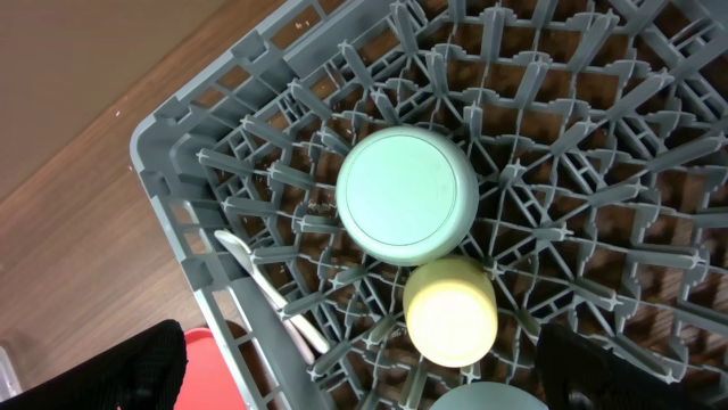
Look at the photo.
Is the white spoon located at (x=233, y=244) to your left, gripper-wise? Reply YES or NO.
YES
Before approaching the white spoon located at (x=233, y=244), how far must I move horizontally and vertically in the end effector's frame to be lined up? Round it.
left: 5 inches, down: 4 inches
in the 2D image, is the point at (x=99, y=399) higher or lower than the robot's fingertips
lower
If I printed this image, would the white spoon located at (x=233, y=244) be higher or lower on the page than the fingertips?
higher
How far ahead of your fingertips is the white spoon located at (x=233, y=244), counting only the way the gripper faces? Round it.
about 9 inches
